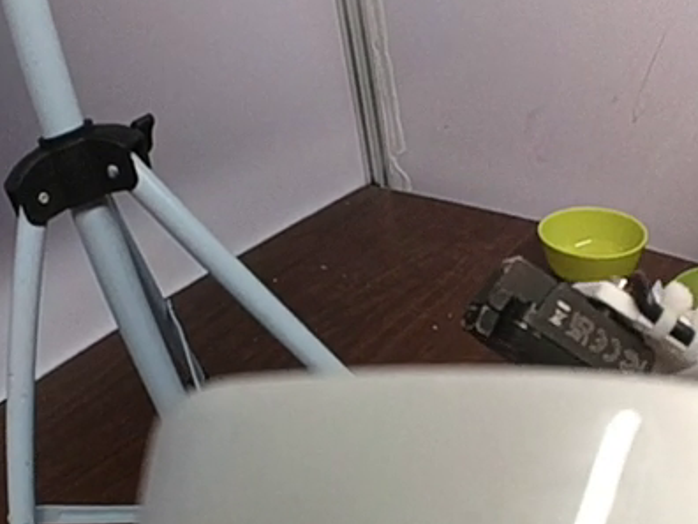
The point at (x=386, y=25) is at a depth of 83.9 centimetres.
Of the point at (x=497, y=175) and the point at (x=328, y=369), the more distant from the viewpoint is the point at (x=497, y=175).
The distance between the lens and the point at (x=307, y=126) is 84.4 centimetres.
